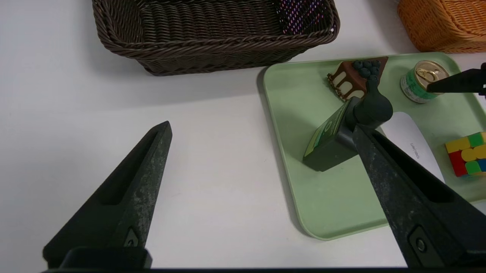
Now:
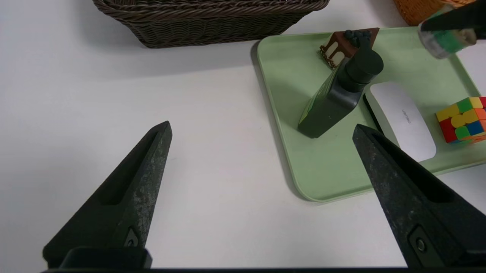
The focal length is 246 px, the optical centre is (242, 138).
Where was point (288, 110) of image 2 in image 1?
[294, 141]
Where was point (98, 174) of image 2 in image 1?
hidden
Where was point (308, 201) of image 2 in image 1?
[311, 238]
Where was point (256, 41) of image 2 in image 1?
[263, 68]
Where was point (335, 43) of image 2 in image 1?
[343, 73]
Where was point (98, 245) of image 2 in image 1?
on the gripper
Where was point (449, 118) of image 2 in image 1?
[459, 151]
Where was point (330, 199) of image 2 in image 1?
[335, 237]
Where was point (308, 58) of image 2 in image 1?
[315, 86]
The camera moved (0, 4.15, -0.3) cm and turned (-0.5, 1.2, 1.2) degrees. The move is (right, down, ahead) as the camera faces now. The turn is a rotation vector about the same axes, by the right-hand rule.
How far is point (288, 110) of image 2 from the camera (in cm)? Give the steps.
In image 1: (294, 141)
Lens distortion: small
Without the rotation = (294, 141) rotated by (0.5, -1.2, -1.2) degrees = (289, 138)
Disparity in y = 138 − 110 = 28 px
Pixels from centre = 138 − 138 = 0 px
Depth = (focal length × move down − pixels from centre × move ahead) / disparity = (246 × 4.15 − 0 × (-0.3)) / 28 = (1020.9 − 0) / 28 = 1020.9 / 28 = 36.5 cm
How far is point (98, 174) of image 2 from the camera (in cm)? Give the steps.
In image 1: hidden, so can't triangulate
Depth ≈ 29.4 cm
